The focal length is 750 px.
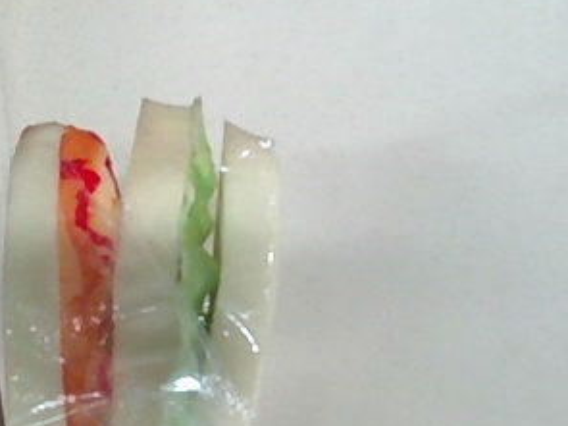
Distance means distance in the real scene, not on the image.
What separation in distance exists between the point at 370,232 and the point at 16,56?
0.418 feet

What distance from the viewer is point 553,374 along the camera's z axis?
251 mm

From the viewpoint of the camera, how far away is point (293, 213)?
244 millimetres

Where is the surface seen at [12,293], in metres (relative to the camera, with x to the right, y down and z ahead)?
(-0.046, 0.014, 0.123)

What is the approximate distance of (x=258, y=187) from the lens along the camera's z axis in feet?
0.491

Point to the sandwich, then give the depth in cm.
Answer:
(141, 365), 11.7 cm

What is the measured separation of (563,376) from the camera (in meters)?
0.251

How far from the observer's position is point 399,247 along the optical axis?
246 millimetres

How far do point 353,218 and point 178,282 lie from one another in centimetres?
12.4

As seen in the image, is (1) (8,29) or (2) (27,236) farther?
(1) (8,29)

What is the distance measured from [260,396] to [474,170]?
0.101 meters

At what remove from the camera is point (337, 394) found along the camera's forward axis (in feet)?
0.824

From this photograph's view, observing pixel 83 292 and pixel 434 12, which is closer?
pixel 83 292

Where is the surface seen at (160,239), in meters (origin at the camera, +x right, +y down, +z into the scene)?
(-0.022, 0.005, 0.131)

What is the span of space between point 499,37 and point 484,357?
0.101 m

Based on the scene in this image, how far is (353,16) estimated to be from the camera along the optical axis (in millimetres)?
238

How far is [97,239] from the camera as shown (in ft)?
0.421

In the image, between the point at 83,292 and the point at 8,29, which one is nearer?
the point at 83,292
